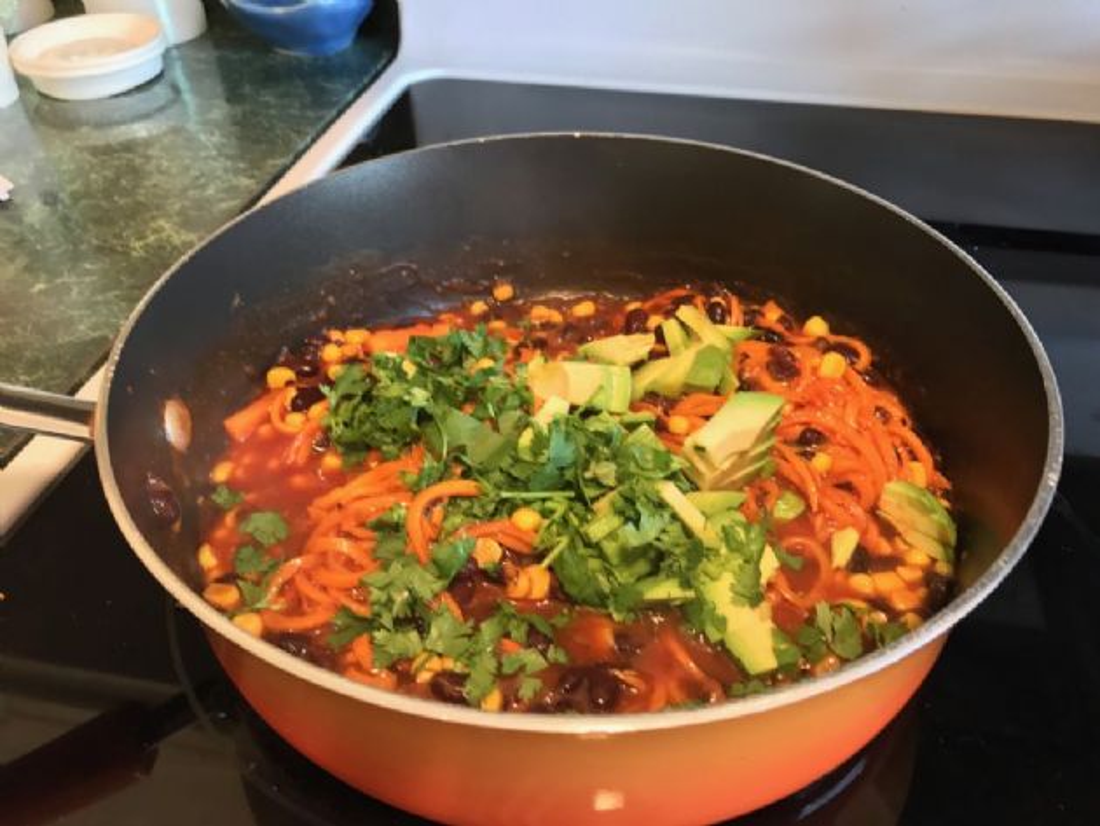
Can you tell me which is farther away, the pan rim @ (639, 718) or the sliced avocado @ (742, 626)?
The sliced avocado lies farther out.
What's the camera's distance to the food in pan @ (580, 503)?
The food in pan @ (580, 503) sits about 0.592 m away.
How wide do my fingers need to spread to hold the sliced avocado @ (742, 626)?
0.018 m
